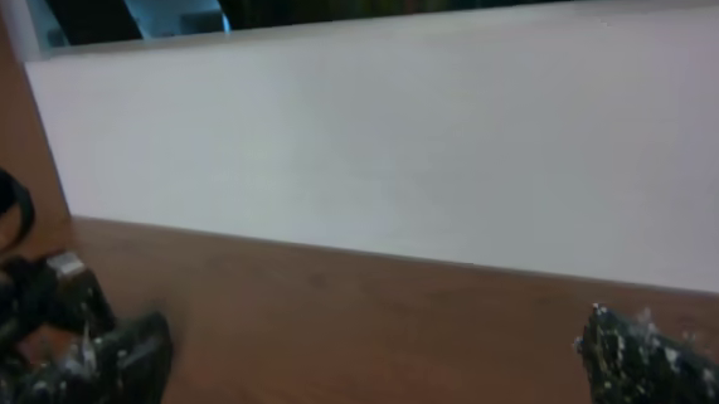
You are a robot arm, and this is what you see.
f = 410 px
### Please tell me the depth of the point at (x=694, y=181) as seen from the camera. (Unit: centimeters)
~50 centimeters

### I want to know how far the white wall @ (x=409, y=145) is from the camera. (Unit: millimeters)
~626 millimeters

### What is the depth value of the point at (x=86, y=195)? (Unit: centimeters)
~95 centimeters

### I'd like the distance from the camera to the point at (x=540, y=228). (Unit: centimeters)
~59 centimeters

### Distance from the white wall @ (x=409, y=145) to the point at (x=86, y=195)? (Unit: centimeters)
~79 centimeters

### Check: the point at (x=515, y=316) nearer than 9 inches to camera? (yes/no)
no

